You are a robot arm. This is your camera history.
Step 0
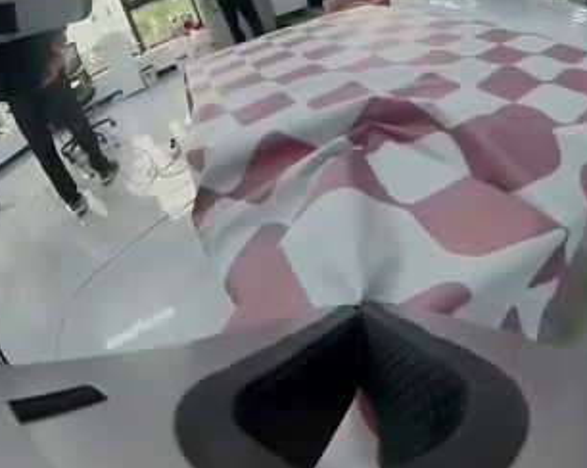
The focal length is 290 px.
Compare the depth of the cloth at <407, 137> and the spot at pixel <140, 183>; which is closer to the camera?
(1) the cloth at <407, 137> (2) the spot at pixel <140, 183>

(1) the cloth at <407, 137>

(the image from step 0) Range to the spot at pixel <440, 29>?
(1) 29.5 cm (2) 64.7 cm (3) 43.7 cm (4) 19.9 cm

(3) 43.7 cm

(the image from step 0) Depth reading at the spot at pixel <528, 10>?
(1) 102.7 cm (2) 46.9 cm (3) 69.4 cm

(3) 69.4 cm

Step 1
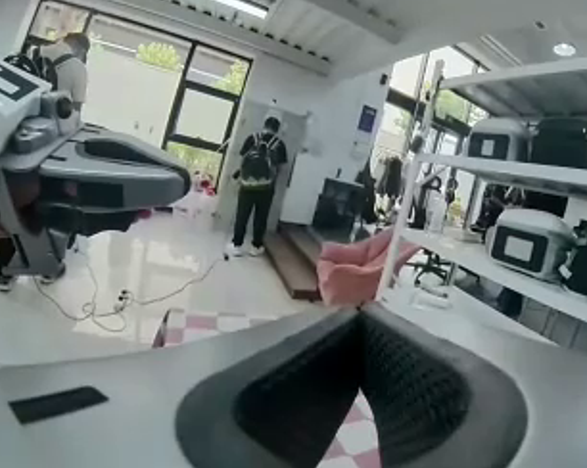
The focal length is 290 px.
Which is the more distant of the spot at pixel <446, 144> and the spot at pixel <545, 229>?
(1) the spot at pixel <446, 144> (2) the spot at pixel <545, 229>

(1) the spot at pixel <446, 144>

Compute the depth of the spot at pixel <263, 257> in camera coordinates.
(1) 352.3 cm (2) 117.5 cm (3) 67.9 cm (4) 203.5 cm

(1) 352.3 cm

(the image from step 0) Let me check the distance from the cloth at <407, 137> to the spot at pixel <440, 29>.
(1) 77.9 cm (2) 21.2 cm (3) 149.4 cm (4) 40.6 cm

(4) 40.6 cm

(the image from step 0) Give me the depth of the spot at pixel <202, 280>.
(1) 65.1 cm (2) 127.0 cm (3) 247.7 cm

(2) 127.0 cm

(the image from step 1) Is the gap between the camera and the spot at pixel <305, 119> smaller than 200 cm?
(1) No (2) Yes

(1) No

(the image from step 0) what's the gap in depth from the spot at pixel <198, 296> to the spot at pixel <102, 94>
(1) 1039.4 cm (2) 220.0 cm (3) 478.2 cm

(2) 220.0 cm

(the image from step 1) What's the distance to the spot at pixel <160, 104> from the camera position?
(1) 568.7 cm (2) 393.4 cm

(2) 393.4 cm

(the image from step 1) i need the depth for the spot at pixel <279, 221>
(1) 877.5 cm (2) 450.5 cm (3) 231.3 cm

(2) 450.5 cm

